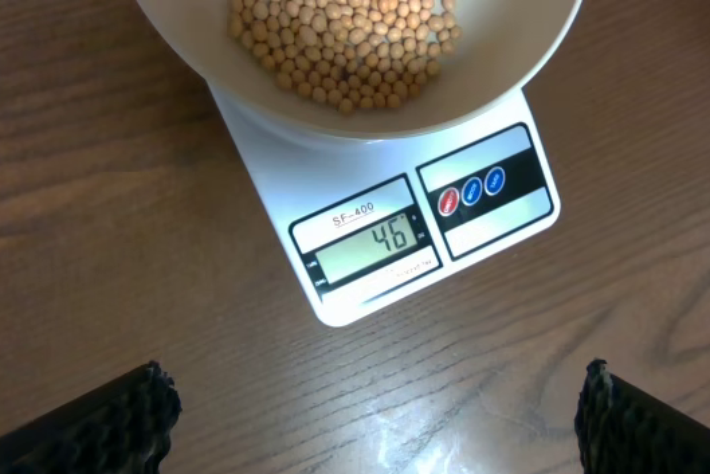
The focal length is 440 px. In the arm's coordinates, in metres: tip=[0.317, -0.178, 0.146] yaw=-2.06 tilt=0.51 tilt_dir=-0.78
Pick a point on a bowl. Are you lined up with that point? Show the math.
Bowl: at (516, 28)
Where the gripper would land: (336, 312)
Gap right in the picture: about 0.069 m
Gap up in the picture: about 0.126 m
Picture right, in the arm's axes = (cos(yaw), sin(yaw)) = (cos(-2.06), sin(-2.06)) = (-0.470, -0.883)
Picture up, in the arm's axes = (-sin(yaw), cos(yaw)) = (0.883, -0.470)
Move = gap right * picture right + gap up * picture up = 0.069 * (-0.470, -0.883) + 0.126 * (0.883, -0.470) = (0.079, -0.120) m
Target = tip + move = (0.317, -0.178) + (0.079, -0.120) = (0.396, -0.298) m
Length of the move = sqrt(0.079^2 + (-0.120)^2) = 0.144 m
Lined up (within 0.02 m)? 0.144 >= 0.02, so no
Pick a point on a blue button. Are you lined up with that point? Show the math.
Blue button: at (494, 180)
Where the gripper would land: (336, 312)
Gap right in the picture: about 0.085 m
Gap up in the picture: about 0.072 m
Picture right, in the arm's axes = (cos(yaw), sin(yaw)) = (cos(-2.06), sin(-2.06)) = (-0.470, -0.883)
Picture up, in the arm's axes = (-sin(yaw), cos(yaw)) = (0.883, -0.470)
Move = gap right * picture right + gap up * picture up = 0.085 * (-0.470, -0.883) + 0.072 * (0.883, -0.470) = (0.024, -0.109) m
Target = tip + move = (0.317, -0.178) + (0.024, -0.109) = (0.341, -0.287) m
Length of the move = sqrt(0.024^2 + (-0.109)^2) = 0.112 m
Lined up (within 0.02 m)? 0.112 >= 0.02, so no
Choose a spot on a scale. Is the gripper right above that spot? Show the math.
Scale: at (393, 210)
Where the gripper would land: (336, 312)
Gap right in the picture: about 0.029 m
Gap up in the picture: about 0.055 m
Picture right, in the arm's axes = (cos(yaw), sin(yaw)) = (cos(-2.06), sin(-2.06)) = (-0.470, -0.883)
Picture up, in the arm's axes = (-sin(yaw), cos(yaw)) = (0.883, -0.470)
Move = gap right * picture right + gap up * picture up = 0.029 * (-0.470, -0.883) + 0.055 * (0.883, -0.470) = (0.035, -0.051) m
Target = tip + move = (0.317, -0.178) + (0.035, -0.051) = (0.352, -0.229) m
Length of the move = sqrt(0.035^2 + (-0.051)^2) = 0.062 m
Lined up (within 0.02 m)? 0.062 >= 0.02, so no
